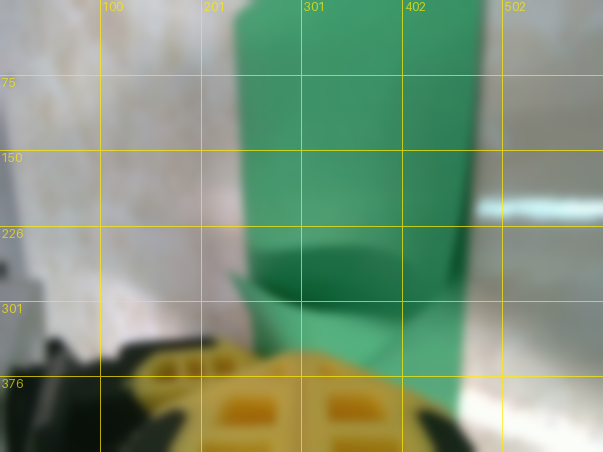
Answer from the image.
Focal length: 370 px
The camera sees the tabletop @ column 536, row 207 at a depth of 9.1 cm.
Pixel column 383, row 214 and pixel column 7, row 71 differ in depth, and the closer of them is pixel column 383, row 214.
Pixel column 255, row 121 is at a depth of 15.6 cm.
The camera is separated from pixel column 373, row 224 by 12.4 cm.
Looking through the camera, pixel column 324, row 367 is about 8.1 cm away.
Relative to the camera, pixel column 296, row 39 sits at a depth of 13.5 cm.
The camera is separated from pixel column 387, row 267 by 12.2 cm.
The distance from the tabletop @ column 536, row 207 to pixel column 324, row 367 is 6.5 cm.
